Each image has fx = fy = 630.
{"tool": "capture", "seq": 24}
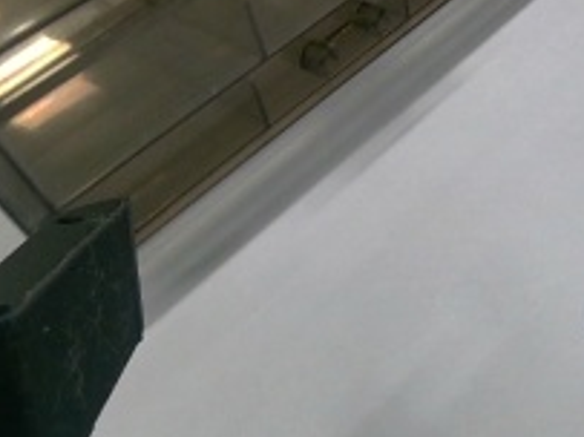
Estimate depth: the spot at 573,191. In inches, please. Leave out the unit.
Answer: 6.9
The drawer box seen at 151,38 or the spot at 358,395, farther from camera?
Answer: drawer box seen at 151,38
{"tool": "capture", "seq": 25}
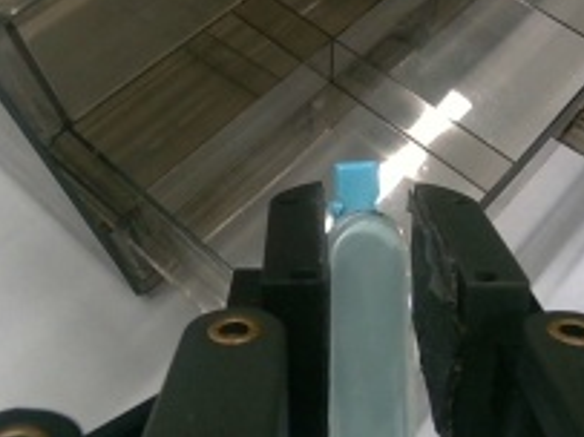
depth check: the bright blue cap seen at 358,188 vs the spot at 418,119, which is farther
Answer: spot at 418,119
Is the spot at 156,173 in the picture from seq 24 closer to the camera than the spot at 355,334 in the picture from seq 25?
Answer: No.
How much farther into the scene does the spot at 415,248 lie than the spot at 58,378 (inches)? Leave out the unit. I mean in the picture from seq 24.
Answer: 3.8
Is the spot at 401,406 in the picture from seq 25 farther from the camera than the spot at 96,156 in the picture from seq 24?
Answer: No.
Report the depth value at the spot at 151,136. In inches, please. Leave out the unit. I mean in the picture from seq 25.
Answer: 9.3
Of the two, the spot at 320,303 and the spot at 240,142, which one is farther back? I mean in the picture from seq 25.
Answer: spot at 240,142
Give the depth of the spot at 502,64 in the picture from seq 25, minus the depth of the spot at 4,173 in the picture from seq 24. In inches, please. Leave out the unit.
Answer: 3.1
